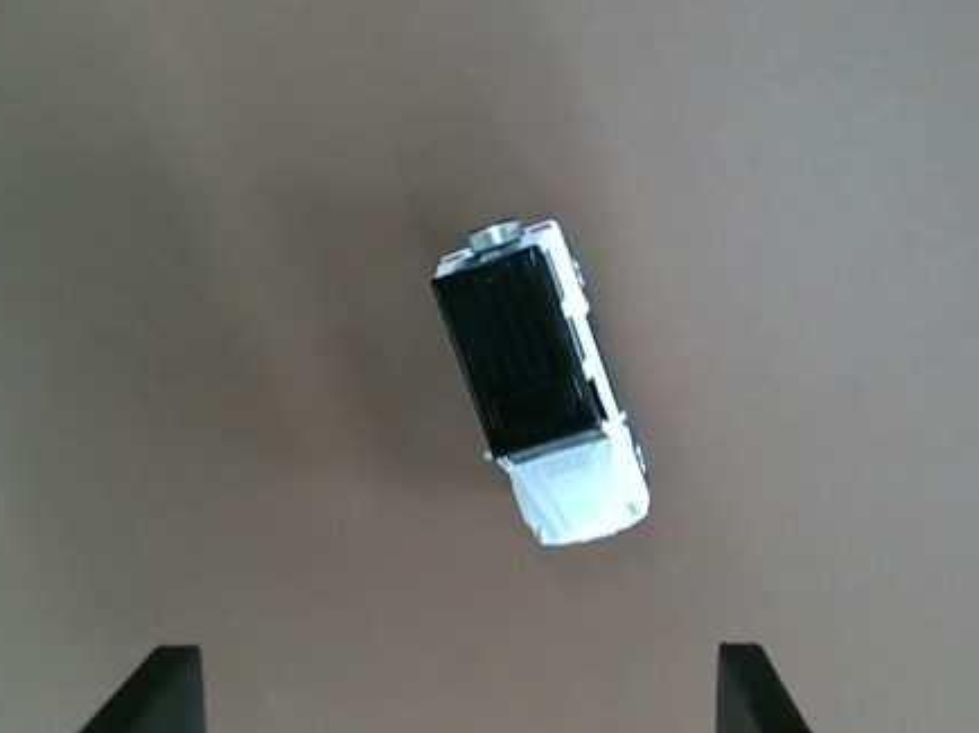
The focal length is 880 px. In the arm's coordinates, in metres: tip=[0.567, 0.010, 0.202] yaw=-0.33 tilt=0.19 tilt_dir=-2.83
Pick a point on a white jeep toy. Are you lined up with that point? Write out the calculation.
White jeep toy: at (542, 375)
Spot straight below the gripper: (553, 420)
Gap right in the picture ~ -0.003 m
Gap up in the picture ~ 0.016 m
Picture right, in the arm's axes = (cos(yaw), sin(yaw)) = (cos(-0.33), sin(-0.33)) = (0.946, -0.324)
Picture up, in the arm's axes = (-sin(yaw), cos(yaw)) = (0.324, 0.946)
Move = gap right * picture right + gap up * picture up = -0.003 * (0.946, -0.324) + 0.016 * (0.324, 0.946) = (0.002, 0.016) m
Goal = tip + move = (0.567, 0.010) + (0.002, 0.016) = (0.569, 0.026) m
Distance to move = sqrt(0.002**2 + 0.016**2) = 0.016 m
Lined up (within 0.02 m)? 0.016 < 0.02, so yes
